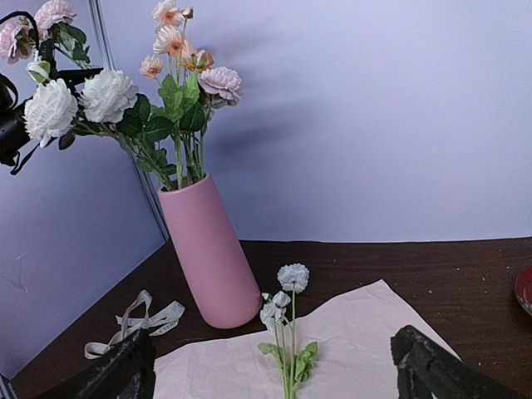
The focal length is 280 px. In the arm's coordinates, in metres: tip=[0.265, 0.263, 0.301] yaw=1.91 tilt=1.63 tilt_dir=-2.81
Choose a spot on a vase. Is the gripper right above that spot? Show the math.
Vase: pixel (217, 270)
Going straight down, the gripper lands: below the image
Offset right in the image ≈ -0.128 m
Offset up in the image ≈ 0.293 m
Image right, in the arm's axes = (cos(yaw), sin(yaw)) = (cos(1.91), sin(1.91)) = (-0.333, 0.943)
Image up, in the arm's axes = (-sin(yaw), cos(yaw)) = (-0.943, -0.333)
Move = offset right × image right + offset up × image up = -0.128 × (-0.333, 0.943) + 0.293 × (-0.943, -0.333) = (-0.234, -0.218) m
New position = tip + move = (0.265, 0.263) + (-0.234, -0.218) = (0.031, 0.045) m
Length of the move = √((-0.234)² + (-0.218)²) = 0.320 m
Lined up (within 0.02 m)? 0.320 ≥ 0.02, so no
